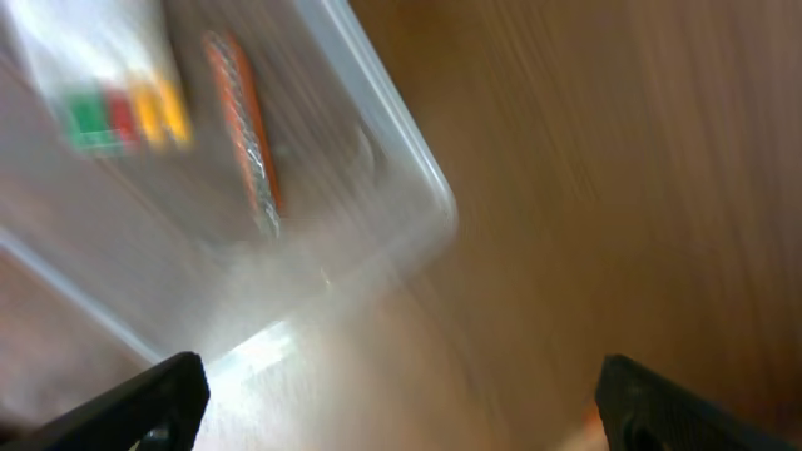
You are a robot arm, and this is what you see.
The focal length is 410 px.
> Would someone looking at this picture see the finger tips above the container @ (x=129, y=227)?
No.
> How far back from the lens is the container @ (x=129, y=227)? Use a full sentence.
The container @ (x=129, y=227) is at a depth of 27.8 cm.
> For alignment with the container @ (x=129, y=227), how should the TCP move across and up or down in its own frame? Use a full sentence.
Aligning the claw with the container @ (x=129, y=227) in gripper coordinates takes 18.6 cm to the left and 4.7 cm down.
